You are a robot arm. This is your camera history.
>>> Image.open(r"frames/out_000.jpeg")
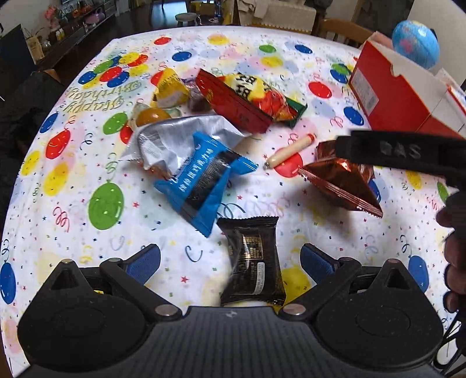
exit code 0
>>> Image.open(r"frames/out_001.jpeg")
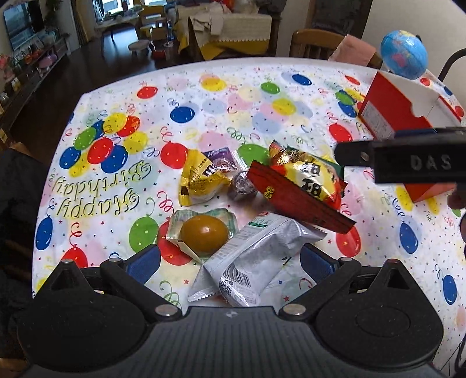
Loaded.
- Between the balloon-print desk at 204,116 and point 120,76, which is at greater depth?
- point 120,76
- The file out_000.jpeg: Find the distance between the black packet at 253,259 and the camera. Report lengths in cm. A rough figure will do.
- 16 cm
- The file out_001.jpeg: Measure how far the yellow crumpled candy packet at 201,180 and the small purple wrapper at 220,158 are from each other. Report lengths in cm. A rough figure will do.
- 6 cm
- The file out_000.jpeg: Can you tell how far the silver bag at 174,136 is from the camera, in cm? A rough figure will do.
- 21 cm
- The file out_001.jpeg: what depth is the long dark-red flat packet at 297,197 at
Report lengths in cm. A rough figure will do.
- 19 cm
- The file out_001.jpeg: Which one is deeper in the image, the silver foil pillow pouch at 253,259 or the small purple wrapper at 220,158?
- the small purple wrapper
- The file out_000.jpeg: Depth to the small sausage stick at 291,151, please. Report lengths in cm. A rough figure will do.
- 24 cm
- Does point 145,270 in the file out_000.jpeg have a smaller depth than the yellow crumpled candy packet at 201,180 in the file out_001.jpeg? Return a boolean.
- true
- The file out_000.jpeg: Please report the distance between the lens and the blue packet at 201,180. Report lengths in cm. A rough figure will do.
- 18 cm
